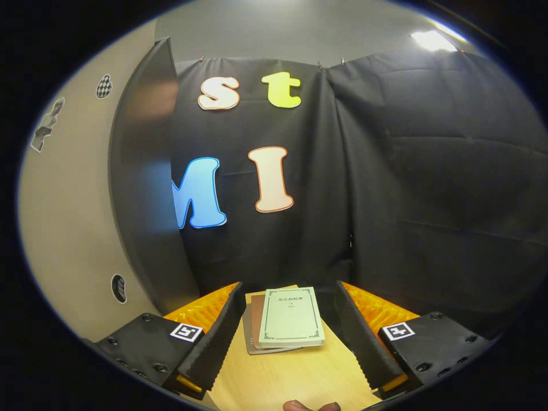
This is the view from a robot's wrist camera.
Operator: Does point x=394, y=245 or point x=289, y=241 sit farther from the camera?
Robot: Point x=289, y=241
Operator: Does the camera see point x=283, y=244 from a shorter distance than point x=404, y=132?
Robot: No
Operator: Is point x=188, y=159 at a shallower depth than point x=309, y=95?
Robot: Yes
